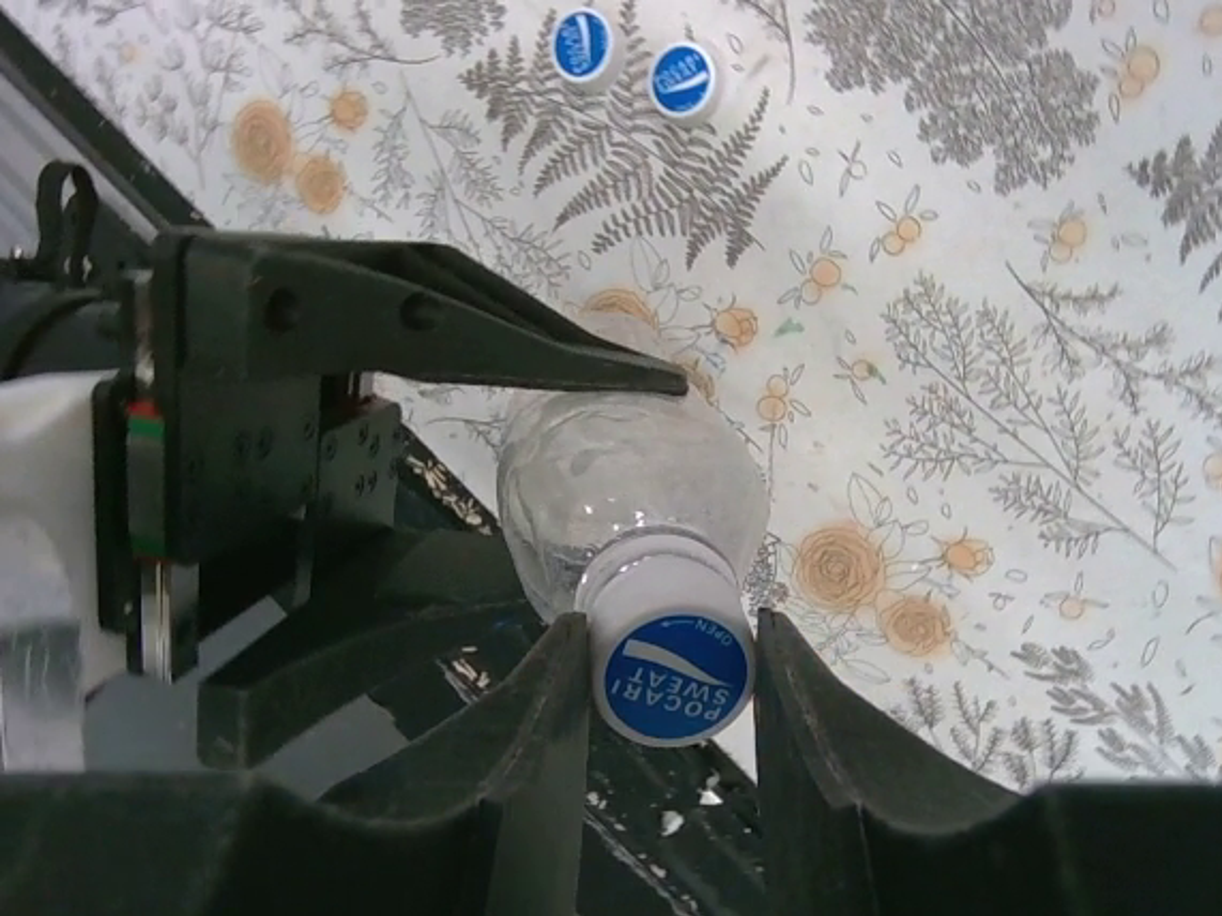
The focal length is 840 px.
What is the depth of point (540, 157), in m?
0.378
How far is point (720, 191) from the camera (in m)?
0.356
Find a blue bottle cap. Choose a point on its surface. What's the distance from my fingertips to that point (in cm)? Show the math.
Where the fingertips would meet: pixel (677, 631), depth ≈ 14.9 cm
Blue bottle cap: pixel (587, 54), depth ≈ 34.6 cm
Forward = object depth - fingertip depth = 34.6 - 14.9 = 19.7 cm
Right of the fingertips ≈ -3.9 cm
Down from the fingertips ≈ -21.3 cm
Straight-line distance = sqrt(forward^2 + right^2 + down^2) = sqrt(19.7^2 + (-3.9)^2 + (-21.3)^2) = 29.3 cm
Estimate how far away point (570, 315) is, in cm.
39.0
